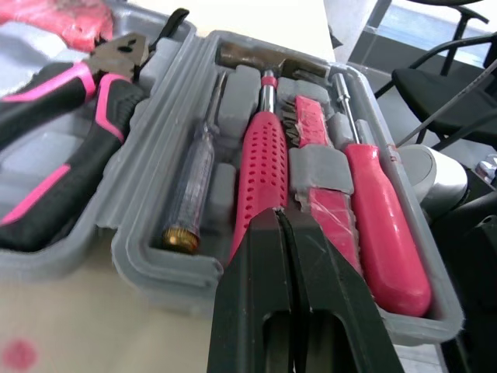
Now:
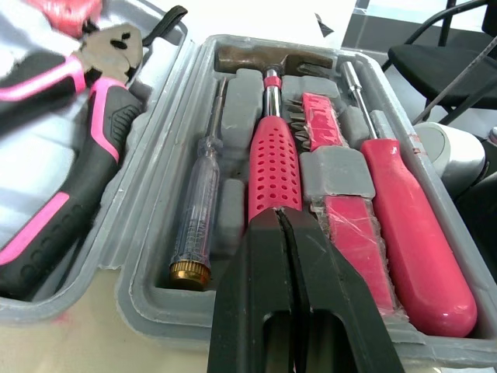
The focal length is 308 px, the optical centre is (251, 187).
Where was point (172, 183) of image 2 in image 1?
[170, 158]
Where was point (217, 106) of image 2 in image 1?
[216, 96]
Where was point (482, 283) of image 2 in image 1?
[437, 274]
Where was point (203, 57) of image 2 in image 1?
[205, 50]
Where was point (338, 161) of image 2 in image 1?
[323, 158]
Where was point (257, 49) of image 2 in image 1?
[257, 50]
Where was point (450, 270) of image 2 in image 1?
[412, 260]
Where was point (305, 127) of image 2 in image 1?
[296, 125]
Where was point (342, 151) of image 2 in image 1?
[328, 150]
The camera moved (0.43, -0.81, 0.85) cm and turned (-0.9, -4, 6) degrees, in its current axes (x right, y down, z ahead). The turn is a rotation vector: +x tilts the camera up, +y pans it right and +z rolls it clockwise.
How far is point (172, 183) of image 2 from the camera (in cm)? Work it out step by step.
Match in image 1: (170, 158)
Lens distortion: small
With the camera's turn undone = (170, 158) rotated by (0.9, 4, -6) degrees = (190, 161)
Disparity in y = 161 − 183 = -22 px
Pixels from centre = 161 − 187 = -26 px
Depth = (focal length × move down − pixels from centre × move ahead) / disparity = (308 × (-0.81) − (-26) × 0.85) / (-22) = (-249.48 − (-22.1)) / (-22) = -227.38 / (-22) = 10.3 cm
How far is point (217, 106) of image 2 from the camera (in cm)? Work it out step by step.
Match in image 1: (216, 96)
Lens distortion: small
With the camera's turn undone = (216, 96) rotated by (0.9, 4, -6) degrees = (228, 94)
Disparity in y = 94 − 106 = -12 px
Pixels from centre = 94 − 187 = -93 px
Depth = (focal length × move down − pixels from centre × move ahead) / disparity = (308 × (-0.81) − (-93) × 0.85) / (-12) = (-249.48 − (-79.05)) / (-12) = -170.43 / (-12) = 14.2 cm
